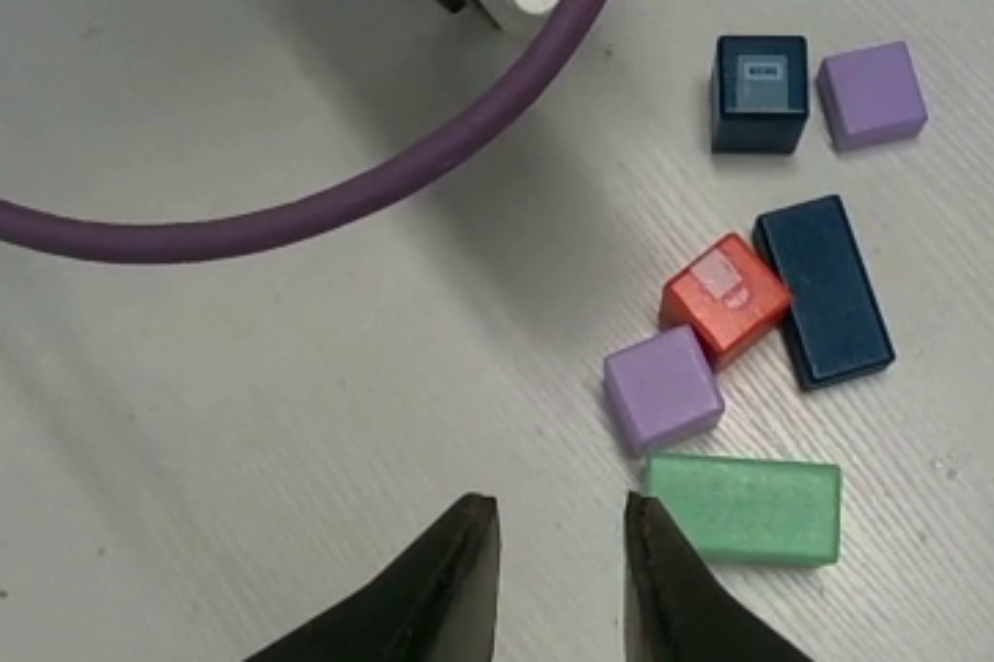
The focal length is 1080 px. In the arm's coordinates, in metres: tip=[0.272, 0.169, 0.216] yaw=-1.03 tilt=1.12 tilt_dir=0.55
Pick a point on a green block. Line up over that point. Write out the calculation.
Green block: at (772, 512)
Where the gripper would land: (592, 597)
Gap right in the picture ≈ 0.055 m
Gap up in the picture ≈ 0.024 m
Picture right, in the arm's axes = (cos(yaw), sin(yaw)) = (cos(-1.03), sin(-1.03)) = (0.515, -0.857)
Picture up, in the arm's axes = (-sin(yaw), cos(yaw)) = (0.857, 0.515)
Move = gap right · picture right + gap up · picture up = 0.055 · (0.515, -0.857) + 0.024 · (0.857, 0.515) = (0.049, -0.035) m
Goal = tip + move = (0.272, 0.169) + (0.049, -0.035) = (0.321, 0.134) m
Distance to move = √(0.049² + (-0.035)²) = 0.060 m
Lined up already (within 0.02 m)? 0.060 ≥ 0.02, so no
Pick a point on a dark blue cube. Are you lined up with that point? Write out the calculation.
Dark blue cube: at (759, 92)
Where the gripper would land: (592, 597)
Gap right in the picture ≈ 0.053 m
Gap up in the picture ≈ 0.160 m
Picture right, in the arm's axes = (cos(yaw), sin(yaw)) = (cos(-1.03), sin(-1.03)) = (0.515, -0.857)
Picture up, in the arm's axes = (-sin(yaw), cos(yaw)) = (0.857, 0.515)
Move = gap right · picture right + gap up · picture up = 0.053 · (0.515, -0.857) + 0.160 · (0.857, 0.515) = (0.164, 0.037) m
Goal = tip + move = (0.272, 0.169) + (0.164, 0.037) = (0.436, 0.206) m
Distance to move = √(0.164² + 0.037²) = 0.168 m
Lined up (within 0.02 m)? 0.168 ≥ 0.02, so no
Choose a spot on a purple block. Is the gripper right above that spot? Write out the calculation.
Purple block: at (663, 388)
Where the gripper would land: (592, 597)
Gap right in the picture ≈ 0.022 m
Gap up in the picture ≈ 0.062 m
Picture right, in the arm's axes = (cos(yaw), sin(yaw)) = (cos(-1.03), sin(-1.03)) = (0.515, -0.857)
Picture up, in the arm's axes = (-sin(yaw), cos(yaw)) = (0.857, 0.515)
Move = gap right · picture right + gap up · picture up = 0.022 · (0.515, -0.857) + 0.062 · (0.857, 0.515) = (0.064, 0.013) m
Goal = tip + move = (0.272, 0.169) + (0.064, 0.013) = (0.336, 0.182) m
Distance to move = √(0.064² + 0.013²) = 0.065 m
Lined up (within 0.02 m)? 0.065 ≥ 0.02, so no
